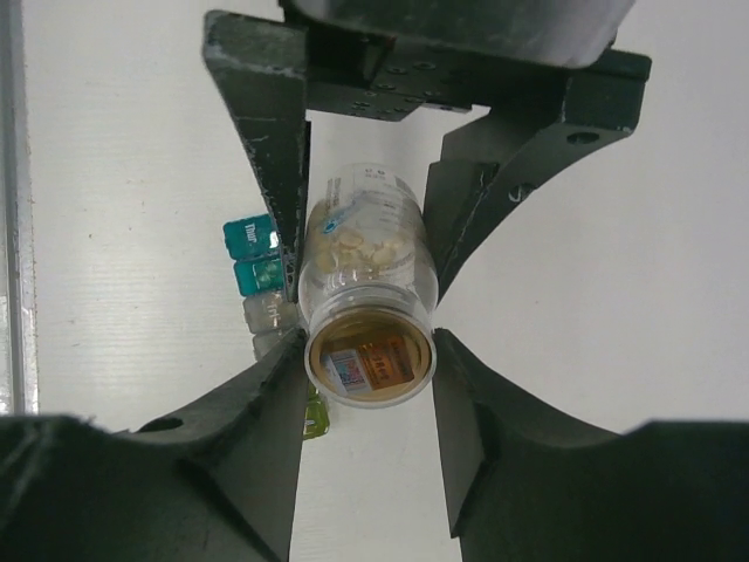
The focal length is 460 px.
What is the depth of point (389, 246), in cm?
15.4
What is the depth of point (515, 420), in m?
0.076
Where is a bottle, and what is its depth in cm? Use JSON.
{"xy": [368, 280], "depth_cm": 14.2}
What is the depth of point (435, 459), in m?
0.383
